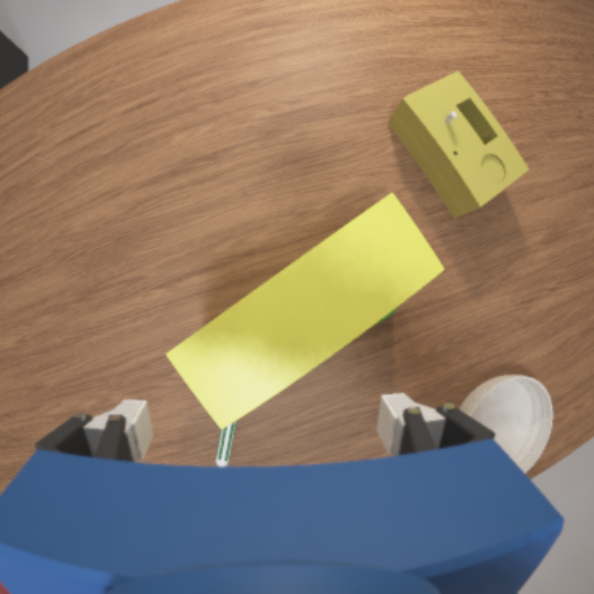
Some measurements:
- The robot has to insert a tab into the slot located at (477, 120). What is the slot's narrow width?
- 0.027m
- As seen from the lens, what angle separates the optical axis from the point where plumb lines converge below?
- 3°
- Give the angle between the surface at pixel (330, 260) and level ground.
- 0°
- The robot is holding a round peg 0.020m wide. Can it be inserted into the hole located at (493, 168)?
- yes
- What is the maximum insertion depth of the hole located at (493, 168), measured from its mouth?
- 0.005m
